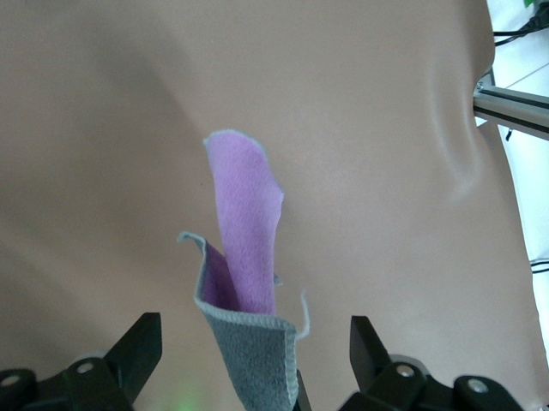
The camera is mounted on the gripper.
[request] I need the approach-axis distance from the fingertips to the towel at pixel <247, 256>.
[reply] Around 0.037 m.
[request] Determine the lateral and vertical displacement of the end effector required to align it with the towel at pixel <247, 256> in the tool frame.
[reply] 0.007 m left, 0.031 m up.
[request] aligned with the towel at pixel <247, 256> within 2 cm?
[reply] No.
